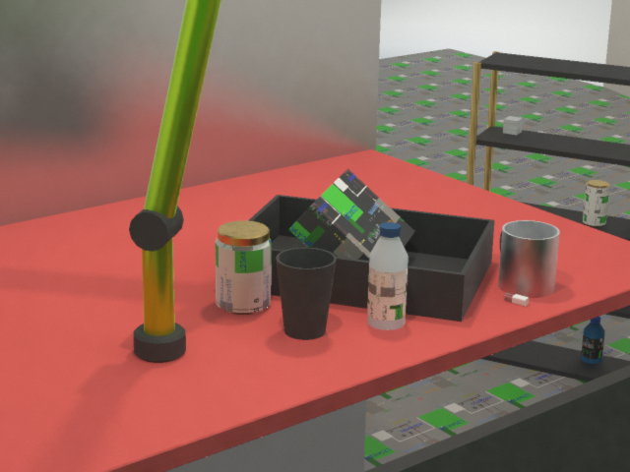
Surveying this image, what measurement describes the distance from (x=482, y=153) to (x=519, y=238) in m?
4.00

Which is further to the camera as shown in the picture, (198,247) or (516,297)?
(198,247)

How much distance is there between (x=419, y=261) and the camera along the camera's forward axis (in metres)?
2.09

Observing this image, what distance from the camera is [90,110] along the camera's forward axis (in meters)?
2.27

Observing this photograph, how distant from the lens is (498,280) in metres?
2.00

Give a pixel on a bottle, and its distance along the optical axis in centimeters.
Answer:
(387, 280), 180.8 centimeters

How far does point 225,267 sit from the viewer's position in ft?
6.08

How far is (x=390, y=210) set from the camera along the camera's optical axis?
2.08 metres

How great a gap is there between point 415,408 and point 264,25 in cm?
142.5

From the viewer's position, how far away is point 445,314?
6.139 ft

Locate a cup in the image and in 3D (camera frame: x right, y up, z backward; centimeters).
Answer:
[305, 290], at (-1.3, -7.6, -176.1)

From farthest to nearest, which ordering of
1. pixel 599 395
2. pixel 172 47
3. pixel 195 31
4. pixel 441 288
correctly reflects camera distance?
pixel 172 47 > pixel 441 288 > pixel 195 31 > pixel 599 395

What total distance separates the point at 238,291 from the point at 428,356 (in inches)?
11.92

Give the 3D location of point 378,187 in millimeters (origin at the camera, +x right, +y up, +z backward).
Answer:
(125, 96, -2473)

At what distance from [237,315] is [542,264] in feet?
1.57

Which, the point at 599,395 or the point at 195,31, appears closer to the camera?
the point at 599,395

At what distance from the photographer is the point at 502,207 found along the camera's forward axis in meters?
2.37

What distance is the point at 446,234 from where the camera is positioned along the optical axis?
82.73 inches

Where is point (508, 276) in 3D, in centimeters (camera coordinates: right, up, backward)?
(30.2, -6.4, -196.4)
